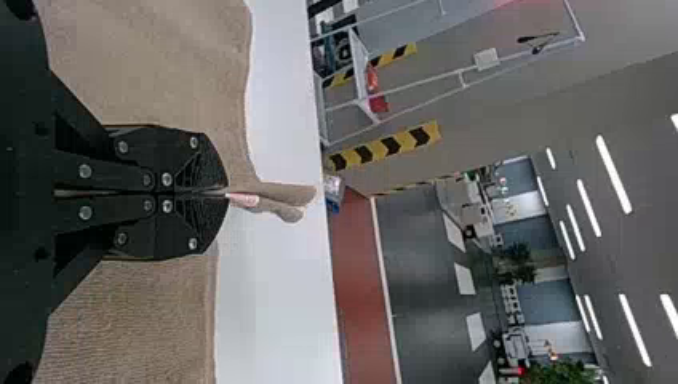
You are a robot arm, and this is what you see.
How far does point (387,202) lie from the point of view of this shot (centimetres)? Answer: 378.9 cm
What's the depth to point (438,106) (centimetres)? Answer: 209.4 cm
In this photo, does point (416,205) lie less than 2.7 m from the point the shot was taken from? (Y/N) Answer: N
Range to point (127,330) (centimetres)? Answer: 20.8 cm
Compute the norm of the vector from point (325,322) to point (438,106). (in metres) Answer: 1.899 m
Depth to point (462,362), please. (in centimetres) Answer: 487.6 cm
